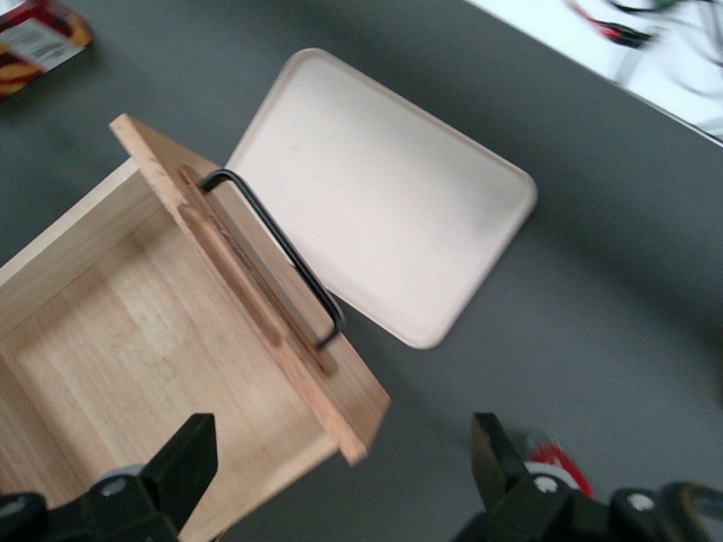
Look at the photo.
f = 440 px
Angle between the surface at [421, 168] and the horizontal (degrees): 0
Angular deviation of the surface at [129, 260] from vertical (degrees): 86
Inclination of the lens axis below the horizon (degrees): 81
